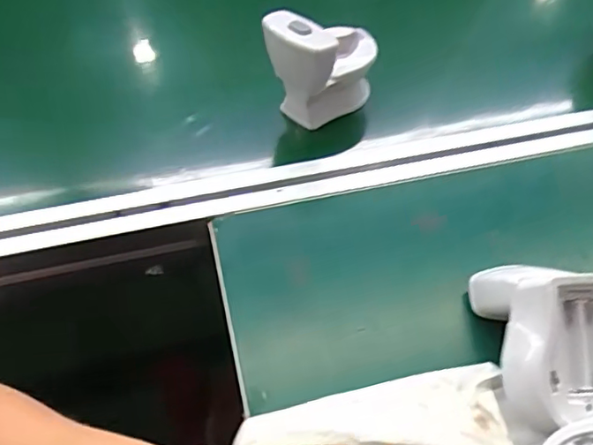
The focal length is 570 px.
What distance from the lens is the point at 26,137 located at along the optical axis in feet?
3.940

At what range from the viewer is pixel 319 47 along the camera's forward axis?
0.439 m

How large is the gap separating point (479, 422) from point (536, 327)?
0.069m

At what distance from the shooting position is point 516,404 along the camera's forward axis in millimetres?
351

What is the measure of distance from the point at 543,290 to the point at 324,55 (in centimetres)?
23.9

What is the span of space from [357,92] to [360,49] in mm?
38

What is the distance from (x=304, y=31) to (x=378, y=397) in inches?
11.14

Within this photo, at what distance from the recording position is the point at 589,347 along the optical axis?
0.325 metres

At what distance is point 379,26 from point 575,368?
136.9 cm

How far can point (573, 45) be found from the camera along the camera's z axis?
1.908 metres

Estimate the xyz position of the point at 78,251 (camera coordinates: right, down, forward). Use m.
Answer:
(-0.167, 0.022, 0.439)

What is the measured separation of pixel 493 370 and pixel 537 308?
5.4 cm

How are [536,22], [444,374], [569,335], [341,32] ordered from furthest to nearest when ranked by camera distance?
[536,22], [341,32], [444,374], [569,335]

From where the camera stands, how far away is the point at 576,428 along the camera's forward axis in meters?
0.292

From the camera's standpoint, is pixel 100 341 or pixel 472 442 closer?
pixel 472 442

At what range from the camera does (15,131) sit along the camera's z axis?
1.173 meters

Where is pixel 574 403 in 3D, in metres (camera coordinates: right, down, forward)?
(0.154, 0.100, 0.311)

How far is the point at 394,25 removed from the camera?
1.540 m

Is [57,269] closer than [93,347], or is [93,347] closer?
[57,269]

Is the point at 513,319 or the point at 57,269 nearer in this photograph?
the point at 513,319

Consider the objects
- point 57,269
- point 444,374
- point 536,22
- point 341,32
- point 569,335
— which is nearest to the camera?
point 569,335

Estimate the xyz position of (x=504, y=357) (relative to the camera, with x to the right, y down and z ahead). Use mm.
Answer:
(133, 86, 358)

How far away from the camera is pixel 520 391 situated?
13.81 inches
